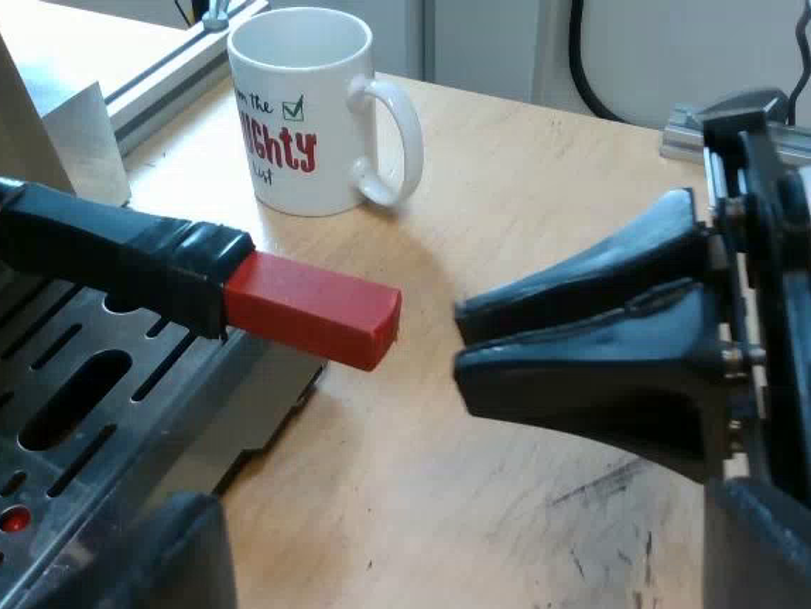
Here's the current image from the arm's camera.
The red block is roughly 2.4cm across.
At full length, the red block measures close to 4.9cm.
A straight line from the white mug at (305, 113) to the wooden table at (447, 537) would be 25.1cm long.
